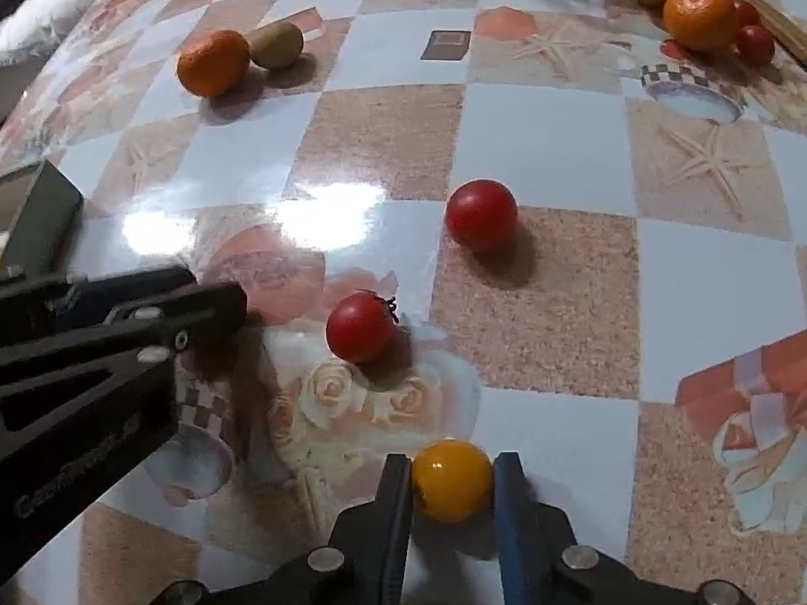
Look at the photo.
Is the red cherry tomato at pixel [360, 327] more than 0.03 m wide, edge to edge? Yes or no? no
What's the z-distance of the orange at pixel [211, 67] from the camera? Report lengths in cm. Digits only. 17.6
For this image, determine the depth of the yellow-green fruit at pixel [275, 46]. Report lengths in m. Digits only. 0.180
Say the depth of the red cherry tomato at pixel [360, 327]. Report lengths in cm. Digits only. 13.3
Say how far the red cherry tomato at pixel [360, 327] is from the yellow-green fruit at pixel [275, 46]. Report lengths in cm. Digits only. 15.7
